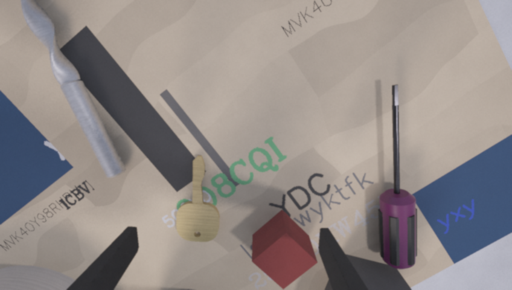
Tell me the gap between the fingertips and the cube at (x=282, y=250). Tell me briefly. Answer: The distance from the fingertips to the cube at (x=282, y=250) is 3 centimetres.
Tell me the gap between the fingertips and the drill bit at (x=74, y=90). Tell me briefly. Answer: The distance from the fingertips to the drill bit at (x=74, y=90) is 10 centimetres.
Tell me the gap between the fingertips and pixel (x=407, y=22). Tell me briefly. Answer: The distance from the fingertips to pixel (x=407, y=22) is 14 centimetres.
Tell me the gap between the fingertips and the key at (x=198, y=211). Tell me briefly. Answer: The distance from the fingertips to the key at (x=198, y=211) is 4 centimetres.
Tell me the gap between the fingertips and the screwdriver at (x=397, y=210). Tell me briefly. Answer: The distance from the fingertips to the screwdriver at (x=397, y=210) is 9 centimetres.
